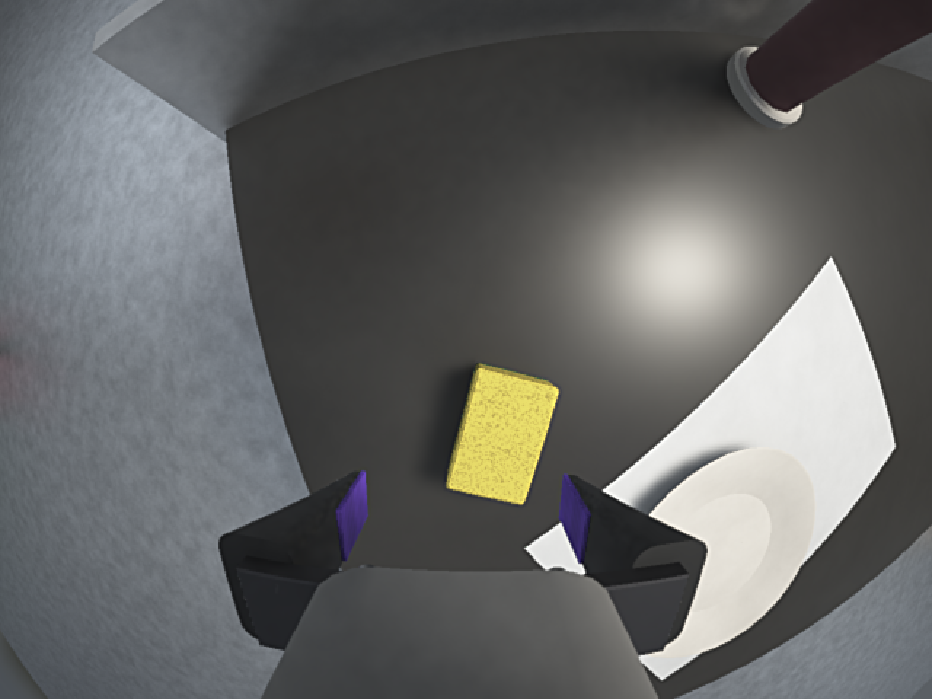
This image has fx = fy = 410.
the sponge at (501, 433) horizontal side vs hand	right
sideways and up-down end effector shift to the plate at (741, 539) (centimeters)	27.5 to the right; 15.6 down
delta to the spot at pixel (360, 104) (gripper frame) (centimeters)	8.7 to the left; 23.6 up; 18.3 forward
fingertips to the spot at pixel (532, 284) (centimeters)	20.3
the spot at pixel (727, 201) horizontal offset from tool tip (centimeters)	23.0 to the right
